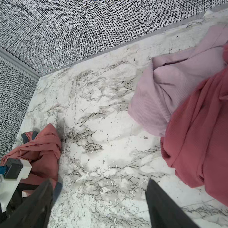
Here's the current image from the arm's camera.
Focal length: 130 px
Operator question: is the pale cloth seen at (161, 87) on the right of the gripper? Write 1 for yes and 0 for no. 1
Compute the distance along the gripper's forward axis from the finger tips to the pale cloth seen at (161, 87). (in cm) 18.0
Where is the pale cloth seen at (161, 87) vertically relative to where my hand is pointing, in the wrist camera image (cm)? 1.6 up
